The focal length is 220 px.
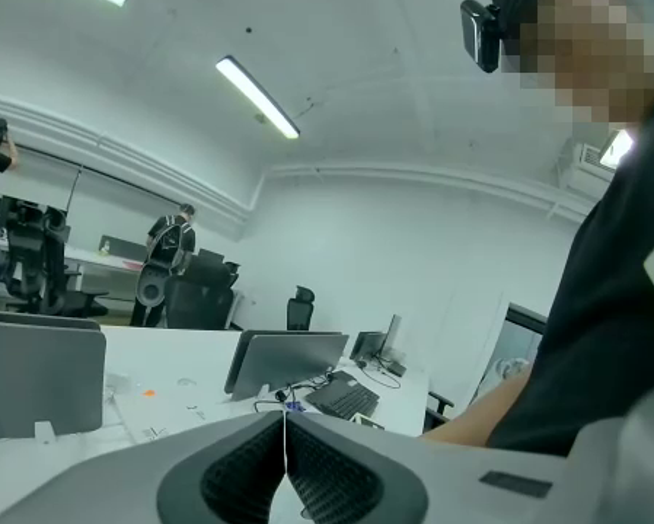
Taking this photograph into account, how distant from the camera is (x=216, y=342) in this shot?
39.82 inches

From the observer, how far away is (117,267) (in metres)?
1.79

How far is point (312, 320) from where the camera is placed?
9.839 ft

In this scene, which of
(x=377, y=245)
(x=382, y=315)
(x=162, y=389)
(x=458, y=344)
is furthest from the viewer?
(x=377, y=245)

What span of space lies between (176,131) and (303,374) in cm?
364.8

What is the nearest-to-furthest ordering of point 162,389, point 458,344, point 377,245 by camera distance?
1. point 162,389
2. point 458,344
3. point 377,245

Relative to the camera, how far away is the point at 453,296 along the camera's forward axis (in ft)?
7.78

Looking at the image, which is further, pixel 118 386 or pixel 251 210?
pixel 251 210

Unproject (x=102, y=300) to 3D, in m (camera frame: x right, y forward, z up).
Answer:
(-3.144, 2.112, -0.405)

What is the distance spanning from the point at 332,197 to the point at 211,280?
2552 millimetres

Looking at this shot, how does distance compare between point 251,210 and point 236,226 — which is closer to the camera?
point 251,210

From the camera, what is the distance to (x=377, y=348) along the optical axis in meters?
1.92

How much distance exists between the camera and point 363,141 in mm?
3130

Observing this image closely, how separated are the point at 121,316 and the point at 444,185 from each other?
4774 mm

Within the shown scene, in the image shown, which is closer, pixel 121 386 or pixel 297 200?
pixel 121 386

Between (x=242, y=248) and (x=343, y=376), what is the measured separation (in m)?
3.44

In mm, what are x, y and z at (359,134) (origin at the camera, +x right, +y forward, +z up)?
(485, 3021, 1790)

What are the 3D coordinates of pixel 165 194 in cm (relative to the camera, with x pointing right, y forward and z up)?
(-241.9, 285.0, 116.2)

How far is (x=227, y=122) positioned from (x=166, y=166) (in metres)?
1.57

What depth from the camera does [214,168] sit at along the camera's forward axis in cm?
329.6

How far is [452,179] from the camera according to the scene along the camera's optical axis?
2.41 m

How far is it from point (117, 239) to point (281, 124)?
2.59 metres

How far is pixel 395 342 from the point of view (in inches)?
96.81
